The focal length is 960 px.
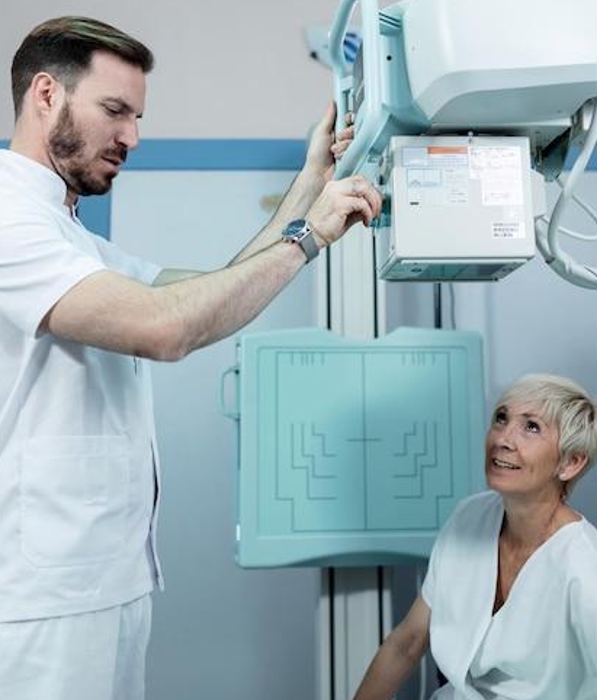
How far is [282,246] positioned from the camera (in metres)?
1.36

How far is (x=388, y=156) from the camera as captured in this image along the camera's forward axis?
1.21 m

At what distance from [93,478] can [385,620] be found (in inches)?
35.8

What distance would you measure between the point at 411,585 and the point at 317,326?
764mm

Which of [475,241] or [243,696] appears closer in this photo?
[475,241]

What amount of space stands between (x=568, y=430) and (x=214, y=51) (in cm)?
142

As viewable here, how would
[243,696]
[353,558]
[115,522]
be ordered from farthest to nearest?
[243,696] → [353,558] → [115,522]

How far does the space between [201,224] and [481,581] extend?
1.24m

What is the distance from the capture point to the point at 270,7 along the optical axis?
2.59 metres

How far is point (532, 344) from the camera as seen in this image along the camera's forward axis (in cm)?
253

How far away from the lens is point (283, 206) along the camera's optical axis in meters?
1.64

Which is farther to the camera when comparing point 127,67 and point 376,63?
point 127,67

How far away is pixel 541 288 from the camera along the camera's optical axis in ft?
8.36

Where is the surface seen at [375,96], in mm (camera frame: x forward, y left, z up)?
(1137, -91, 299)

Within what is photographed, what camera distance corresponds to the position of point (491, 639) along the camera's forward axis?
1660 millimetres

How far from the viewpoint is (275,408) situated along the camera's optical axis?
6.61 feet

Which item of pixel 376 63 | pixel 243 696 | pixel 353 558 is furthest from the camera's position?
pixel 243 696

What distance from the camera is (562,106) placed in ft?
3.77

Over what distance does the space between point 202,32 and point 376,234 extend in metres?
1.08

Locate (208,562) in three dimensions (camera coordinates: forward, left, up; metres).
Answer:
(2.41, 0.23, -0.54)

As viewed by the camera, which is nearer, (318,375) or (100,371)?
(100,371)

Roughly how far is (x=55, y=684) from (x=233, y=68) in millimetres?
1744

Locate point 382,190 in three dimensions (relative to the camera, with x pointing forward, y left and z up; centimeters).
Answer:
(128, -11, 21)
